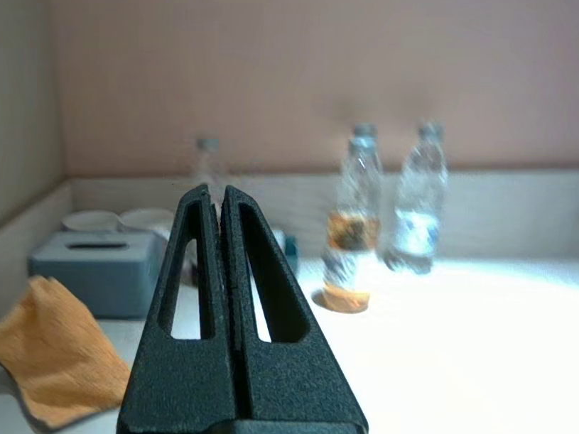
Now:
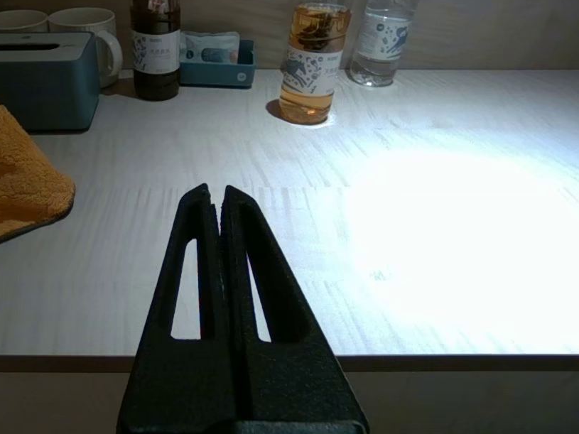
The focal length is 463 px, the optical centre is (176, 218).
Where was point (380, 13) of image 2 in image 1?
[409, 213]
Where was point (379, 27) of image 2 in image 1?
[410, 225]
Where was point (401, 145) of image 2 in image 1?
[445, 338]
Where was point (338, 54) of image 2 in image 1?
[372, 251]
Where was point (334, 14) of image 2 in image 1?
[363, 219]
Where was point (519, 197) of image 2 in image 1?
[577, 399]
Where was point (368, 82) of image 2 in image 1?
[407, 272]
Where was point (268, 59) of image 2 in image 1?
[311, 250]
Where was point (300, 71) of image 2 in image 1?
[338, 267]
